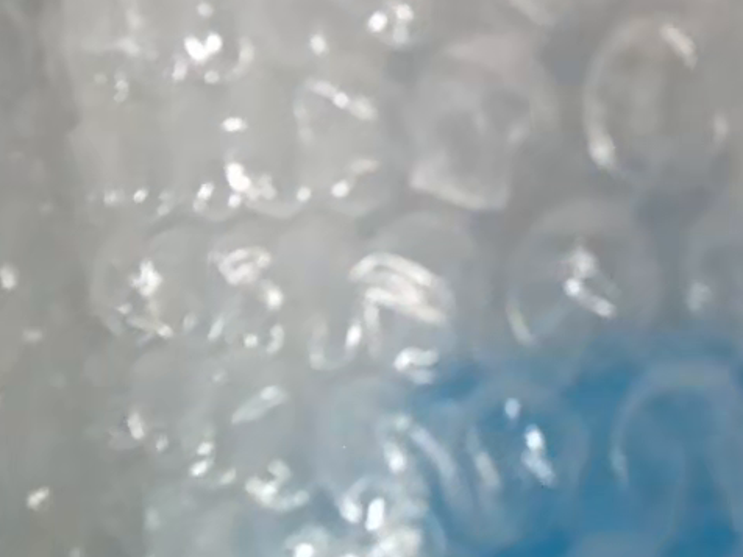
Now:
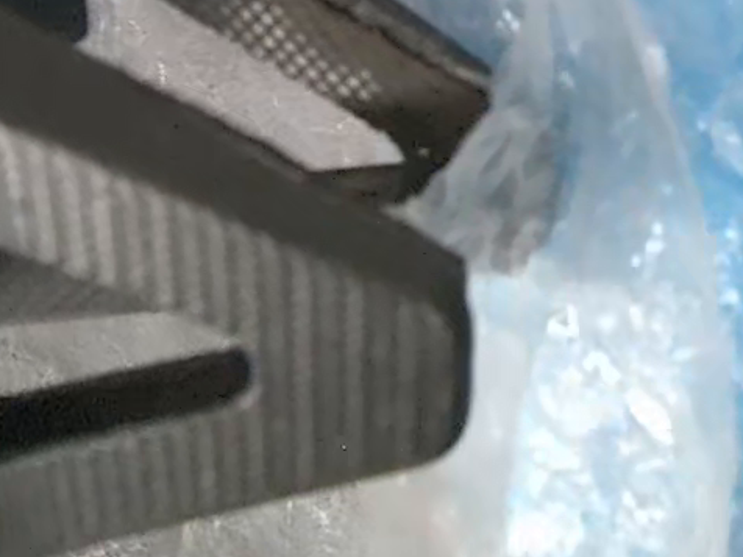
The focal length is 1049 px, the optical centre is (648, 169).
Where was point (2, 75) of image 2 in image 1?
moved
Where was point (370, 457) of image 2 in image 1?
moved
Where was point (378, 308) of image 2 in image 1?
moved
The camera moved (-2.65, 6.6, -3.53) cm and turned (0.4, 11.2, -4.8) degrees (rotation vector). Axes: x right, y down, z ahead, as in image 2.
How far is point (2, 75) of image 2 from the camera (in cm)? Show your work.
Same point in image 1: it moved, so can't triangulate
Depth by eye ≈ 6.6 cm
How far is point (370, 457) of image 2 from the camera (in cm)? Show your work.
Same point in image 1: it moved, so can't triangulate
Depth by eye ≈ 7.7 cm
